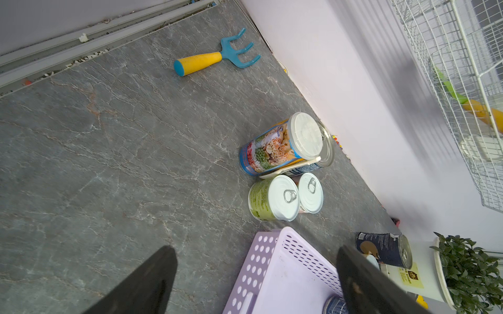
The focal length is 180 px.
Depth reading at the green can located at (273, 195)?
Answer: 297 mm.
Which is greater in size, the green can located at (273, 195) or the tall can located at (290, 143)?
Answer: The tall can.
What width must the gripper clear to close on the tall can located at (290, 143)?
Answer: 60 mm.
how far is it the basket located at (287, 280) to the green can located at (273, 195)
Answer: 171 mm.
